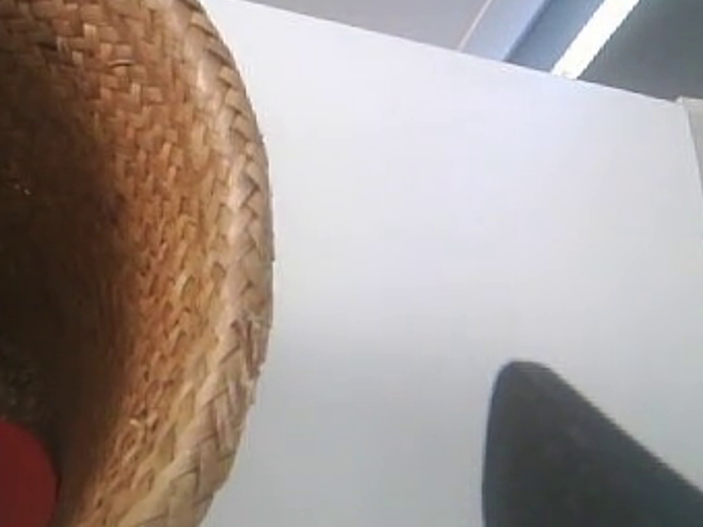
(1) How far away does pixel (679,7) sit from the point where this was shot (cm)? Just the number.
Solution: 106
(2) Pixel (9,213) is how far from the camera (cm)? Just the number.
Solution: 34
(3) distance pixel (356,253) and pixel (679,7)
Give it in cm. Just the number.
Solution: 66
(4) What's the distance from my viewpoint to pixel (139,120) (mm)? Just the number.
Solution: 268
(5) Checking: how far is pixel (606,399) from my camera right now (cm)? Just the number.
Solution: 54
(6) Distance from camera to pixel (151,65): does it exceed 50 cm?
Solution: No
